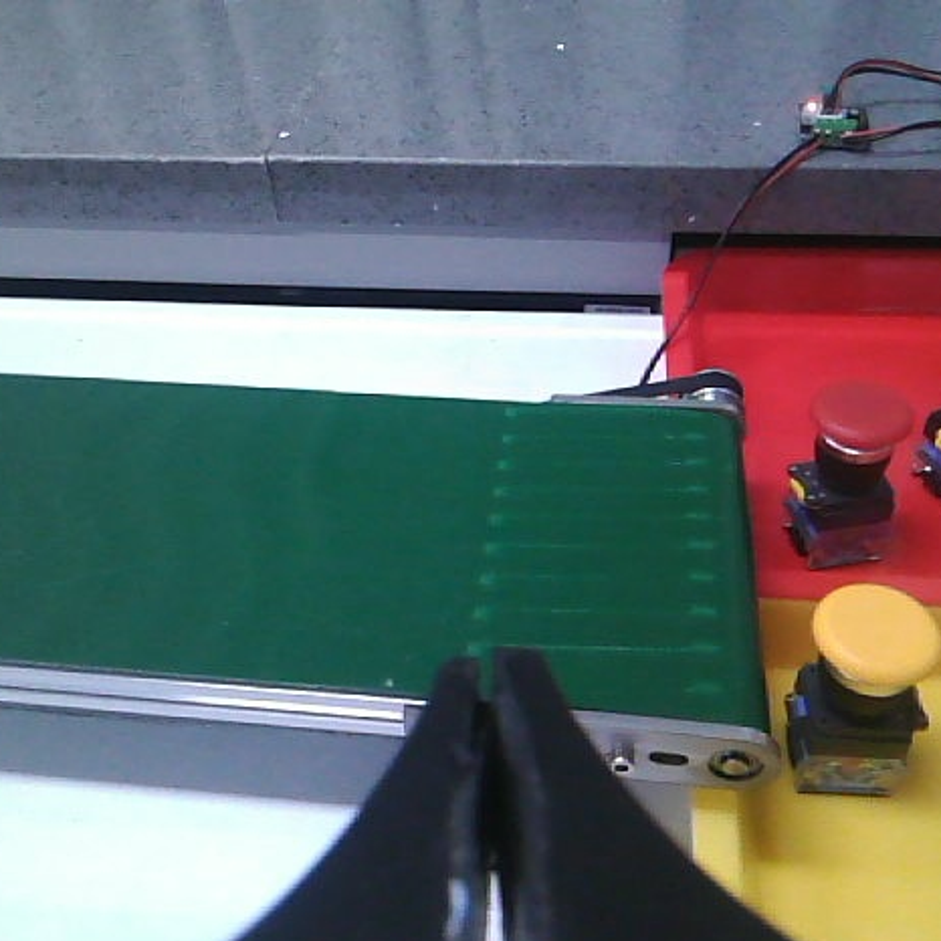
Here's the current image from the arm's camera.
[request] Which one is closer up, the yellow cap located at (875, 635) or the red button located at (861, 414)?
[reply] The yellow cap is the nearer one.
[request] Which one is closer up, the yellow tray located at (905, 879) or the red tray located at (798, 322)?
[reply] The yellow tray is the nearer one.
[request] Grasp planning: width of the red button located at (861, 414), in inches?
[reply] About 1.4 in, judging by the image.
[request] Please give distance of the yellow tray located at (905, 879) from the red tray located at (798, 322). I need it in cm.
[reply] Somewhere around 32.5 cm.
